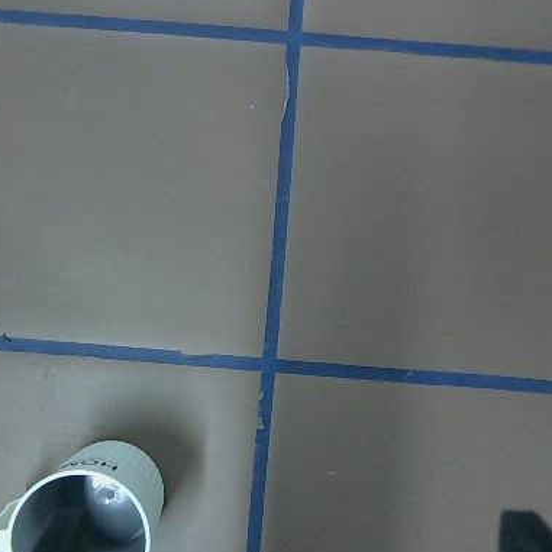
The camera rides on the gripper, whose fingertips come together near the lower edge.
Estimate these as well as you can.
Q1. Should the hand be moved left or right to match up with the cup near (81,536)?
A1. left

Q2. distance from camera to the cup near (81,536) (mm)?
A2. ~138 millimeters

